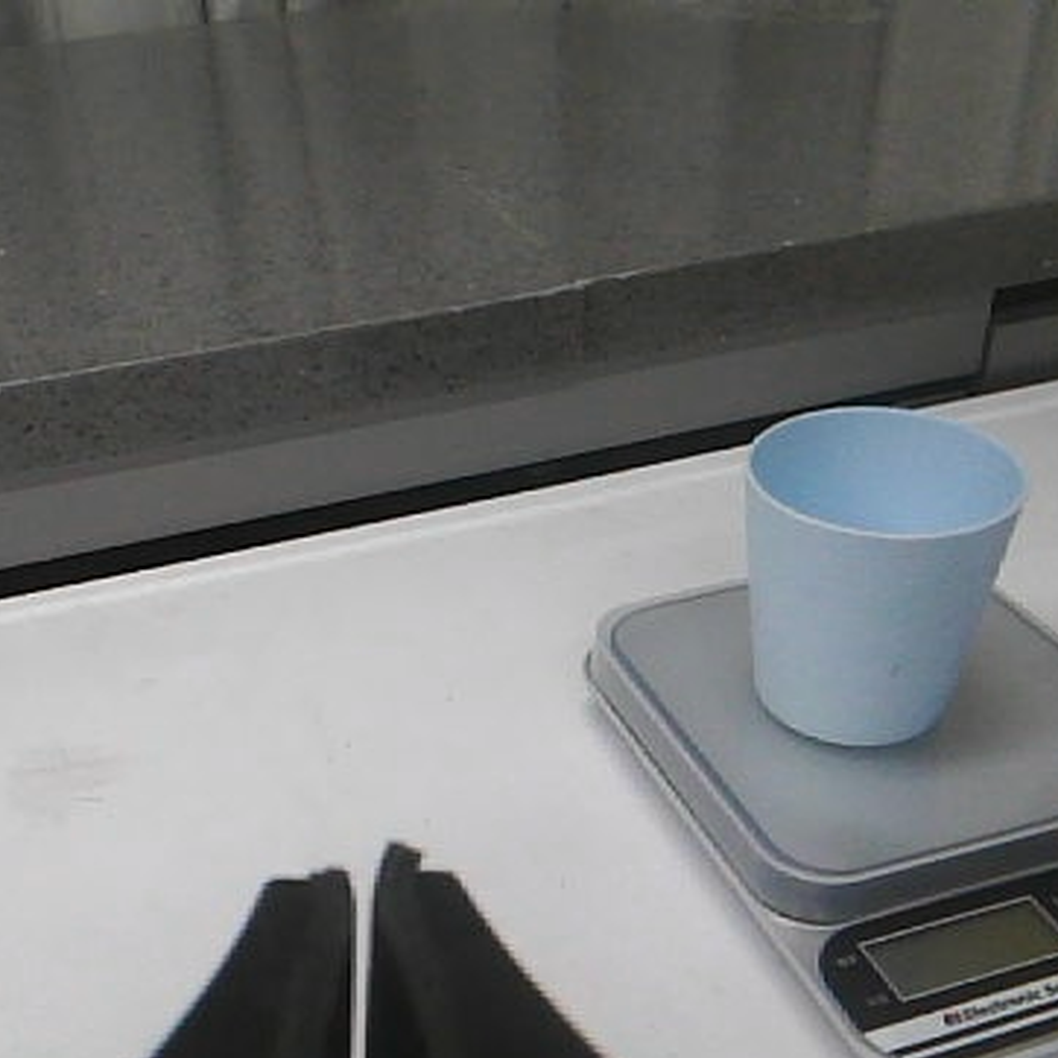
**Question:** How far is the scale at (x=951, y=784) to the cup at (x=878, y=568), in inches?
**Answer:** approximately 3.1in

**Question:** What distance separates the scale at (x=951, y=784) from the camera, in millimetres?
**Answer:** approximately 422mm

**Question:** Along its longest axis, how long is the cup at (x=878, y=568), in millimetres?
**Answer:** approximately 101mm

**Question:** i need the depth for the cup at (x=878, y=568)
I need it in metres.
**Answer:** approximately 0.387m

